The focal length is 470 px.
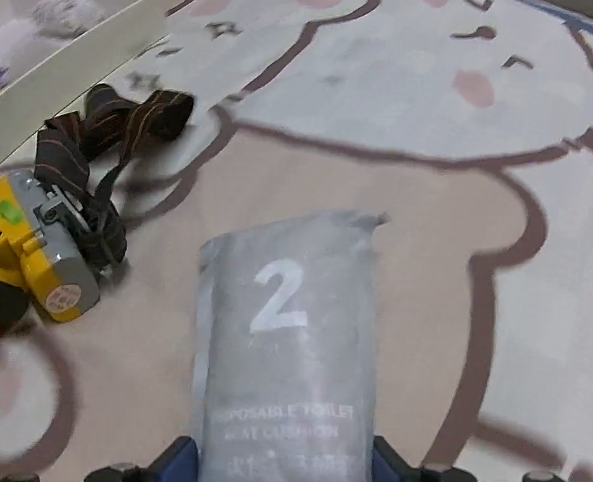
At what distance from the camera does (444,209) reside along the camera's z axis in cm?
23.1

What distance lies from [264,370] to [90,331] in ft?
0.328

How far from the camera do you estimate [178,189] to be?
0.250 metres

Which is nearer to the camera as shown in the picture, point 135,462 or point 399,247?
point 135,462

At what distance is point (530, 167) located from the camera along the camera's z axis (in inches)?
9.96

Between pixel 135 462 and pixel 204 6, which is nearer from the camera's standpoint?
pixel 135 462

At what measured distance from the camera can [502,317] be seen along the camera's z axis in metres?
0.189

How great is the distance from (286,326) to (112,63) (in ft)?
1.056

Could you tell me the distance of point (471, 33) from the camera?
0.345 metres

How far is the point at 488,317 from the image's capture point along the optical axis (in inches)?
7.44

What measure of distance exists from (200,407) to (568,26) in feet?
1.385

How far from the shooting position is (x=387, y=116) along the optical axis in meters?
0.285

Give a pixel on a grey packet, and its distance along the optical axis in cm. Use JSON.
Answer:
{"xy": [284, 374], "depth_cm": 13.2}

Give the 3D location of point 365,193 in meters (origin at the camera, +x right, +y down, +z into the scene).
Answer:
(0.035, -0.025, 0.240)

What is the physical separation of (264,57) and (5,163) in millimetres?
204

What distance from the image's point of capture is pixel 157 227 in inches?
9.11

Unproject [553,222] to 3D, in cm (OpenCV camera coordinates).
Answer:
(13.5, -1.5, 22.4)

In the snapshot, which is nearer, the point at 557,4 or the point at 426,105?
the point at 426,105
